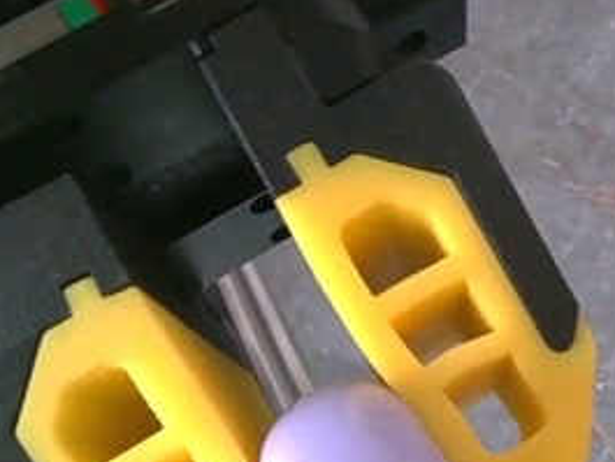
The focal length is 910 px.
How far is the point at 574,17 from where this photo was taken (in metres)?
0.503

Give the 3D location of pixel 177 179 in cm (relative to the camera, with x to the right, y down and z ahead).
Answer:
(-1.8, -0.7, 13.4)

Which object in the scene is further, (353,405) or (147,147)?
(147,147)

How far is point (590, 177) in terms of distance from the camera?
44.9 centimetres

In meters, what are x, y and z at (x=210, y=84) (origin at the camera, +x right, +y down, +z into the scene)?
(-0.011, -0.017, 0.113)

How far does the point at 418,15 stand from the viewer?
0.445 feet

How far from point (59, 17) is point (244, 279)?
19.18 inches

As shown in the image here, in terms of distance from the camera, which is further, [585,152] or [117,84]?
[585,152]

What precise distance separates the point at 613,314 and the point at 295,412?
33.8cm

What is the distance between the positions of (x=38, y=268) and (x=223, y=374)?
2.6 cm

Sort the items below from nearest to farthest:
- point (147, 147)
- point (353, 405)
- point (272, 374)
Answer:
point (353, 405) → point (147, 147) → point (272, 374)

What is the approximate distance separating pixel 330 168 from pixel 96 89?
0.028 metres

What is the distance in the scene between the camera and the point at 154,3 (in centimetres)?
11.4

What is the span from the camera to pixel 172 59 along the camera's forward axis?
4.43 inches

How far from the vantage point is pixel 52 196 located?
0.112 meters

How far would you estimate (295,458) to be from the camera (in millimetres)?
98

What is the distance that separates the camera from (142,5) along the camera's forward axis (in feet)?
0.375

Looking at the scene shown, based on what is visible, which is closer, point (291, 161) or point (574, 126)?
point (291, 161)

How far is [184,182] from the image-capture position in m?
0.135

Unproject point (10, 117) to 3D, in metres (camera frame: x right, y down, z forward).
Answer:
(-0.033, -0.013, 0.111)

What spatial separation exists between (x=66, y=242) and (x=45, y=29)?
0.086 feet

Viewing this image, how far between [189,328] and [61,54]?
38 mm

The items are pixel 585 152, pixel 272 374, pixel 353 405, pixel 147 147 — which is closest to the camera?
pixel 353 405
